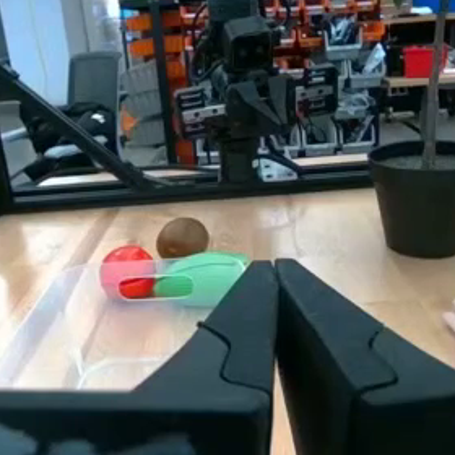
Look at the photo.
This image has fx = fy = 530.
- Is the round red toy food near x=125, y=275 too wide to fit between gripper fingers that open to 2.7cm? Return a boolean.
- True
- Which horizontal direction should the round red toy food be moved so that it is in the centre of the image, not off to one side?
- Right.
